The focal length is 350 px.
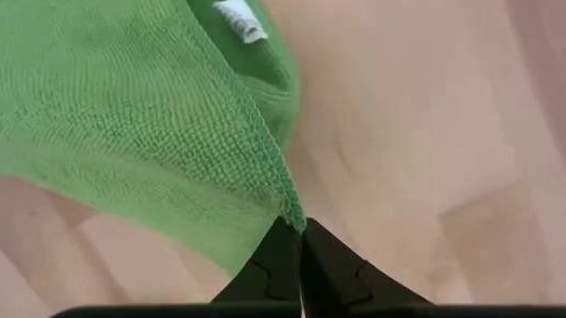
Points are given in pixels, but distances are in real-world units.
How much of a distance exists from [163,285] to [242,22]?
0.492ft

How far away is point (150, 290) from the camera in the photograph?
0.658 feet

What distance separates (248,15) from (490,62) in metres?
0.118

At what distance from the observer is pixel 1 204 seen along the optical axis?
18.8cm

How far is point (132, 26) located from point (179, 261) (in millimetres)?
124

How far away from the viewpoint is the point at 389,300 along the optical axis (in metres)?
0.060

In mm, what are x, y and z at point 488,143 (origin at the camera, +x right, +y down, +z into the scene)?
(105, -8, 183)

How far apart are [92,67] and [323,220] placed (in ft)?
0.445

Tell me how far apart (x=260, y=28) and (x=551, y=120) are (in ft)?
0.498

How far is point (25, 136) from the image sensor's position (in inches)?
6.28

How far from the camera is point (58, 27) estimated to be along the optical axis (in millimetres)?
161

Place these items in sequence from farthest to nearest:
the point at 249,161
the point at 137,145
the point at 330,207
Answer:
the point at 330,207 > the point at 137,145 > the point at 249,161

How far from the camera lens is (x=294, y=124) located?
0.179 meters

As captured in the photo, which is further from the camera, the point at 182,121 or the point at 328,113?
the point at 328,113

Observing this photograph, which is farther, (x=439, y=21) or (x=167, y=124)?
(x=439, y=21)

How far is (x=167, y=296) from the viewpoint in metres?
0.202

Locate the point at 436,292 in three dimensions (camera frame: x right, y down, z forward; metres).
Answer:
(0.088, 0.077, 0.203)

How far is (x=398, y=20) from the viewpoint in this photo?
169 mm

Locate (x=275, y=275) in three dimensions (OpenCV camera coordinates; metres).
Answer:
(-0.002, 0.023, 0.068)

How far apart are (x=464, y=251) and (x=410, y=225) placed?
0.035 metres

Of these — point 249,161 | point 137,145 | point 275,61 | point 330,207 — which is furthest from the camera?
point 330,207

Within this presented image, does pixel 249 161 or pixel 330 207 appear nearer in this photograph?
pixel 249 161

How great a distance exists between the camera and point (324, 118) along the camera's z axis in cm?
17.9
